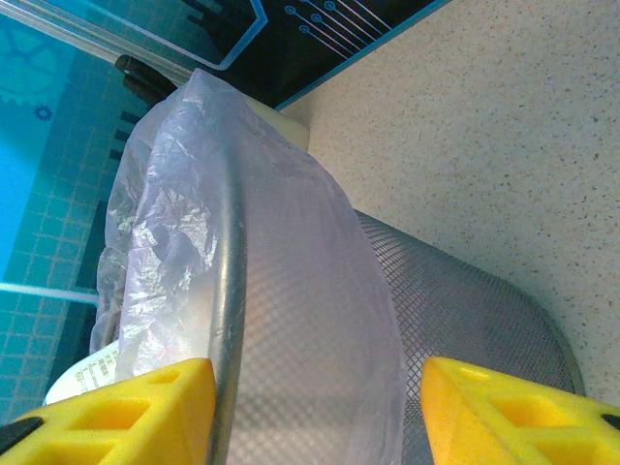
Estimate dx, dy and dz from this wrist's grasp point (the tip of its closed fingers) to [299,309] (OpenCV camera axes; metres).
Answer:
(-0.004, -0.015, 0.009)

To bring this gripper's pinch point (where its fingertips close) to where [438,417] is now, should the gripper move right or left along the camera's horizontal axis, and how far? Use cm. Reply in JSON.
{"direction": "right", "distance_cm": 2.6}

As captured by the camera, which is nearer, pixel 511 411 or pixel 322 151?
pixel 511 411

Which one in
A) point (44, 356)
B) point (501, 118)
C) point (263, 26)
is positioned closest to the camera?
point (501, 118)

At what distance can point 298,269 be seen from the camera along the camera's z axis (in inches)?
4.24

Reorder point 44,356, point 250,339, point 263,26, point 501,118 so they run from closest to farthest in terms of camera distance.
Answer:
1. point 250,339
2. point 501,118
3. point 263,26
4. point 44,356

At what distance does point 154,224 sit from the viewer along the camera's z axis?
11.1 cm

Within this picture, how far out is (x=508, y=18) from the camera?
0.396 meters

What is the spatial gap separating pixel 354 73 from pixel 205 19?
278 mm

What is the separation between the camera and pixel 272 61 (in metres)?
0.739

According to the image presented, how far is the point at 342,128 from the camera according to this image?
61.8 centimetres

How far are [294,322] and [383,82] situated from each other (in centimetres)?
53.1

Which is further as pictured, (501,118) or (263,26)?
(263,26)

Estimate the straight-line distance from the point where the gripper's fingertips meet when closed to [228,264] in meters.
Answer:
0.036

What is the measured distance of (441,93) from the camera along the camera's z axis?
45.1 centimetres

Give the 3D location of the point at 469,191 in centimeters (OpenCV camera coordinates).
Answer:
(16.0, -4.6, 38.3)

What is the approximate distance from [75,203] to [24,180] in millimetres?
88

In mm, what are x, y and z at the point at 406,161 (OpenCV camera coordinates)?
(118, -94, 472)

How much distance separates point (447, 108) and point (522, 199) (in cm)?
15.7

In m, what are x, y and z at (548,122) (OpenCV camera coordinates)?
(0.210, -0.101, 0.332)

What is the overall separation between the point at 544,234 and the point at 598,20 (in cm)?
18.8

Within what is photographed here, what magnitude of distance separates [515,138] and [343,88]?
36.2 cm

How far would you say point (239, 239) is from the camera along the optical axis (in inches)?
3.93

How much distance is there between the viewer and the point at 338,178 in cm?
58.9

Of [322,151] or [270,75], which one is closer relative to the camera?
[322,151]

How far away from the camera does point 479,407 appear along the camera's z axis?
0.065m

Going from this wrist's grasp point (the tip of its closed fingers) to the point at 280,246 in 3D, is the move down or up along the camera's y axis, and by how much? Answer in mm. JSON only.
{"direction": "up", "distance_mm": 32}
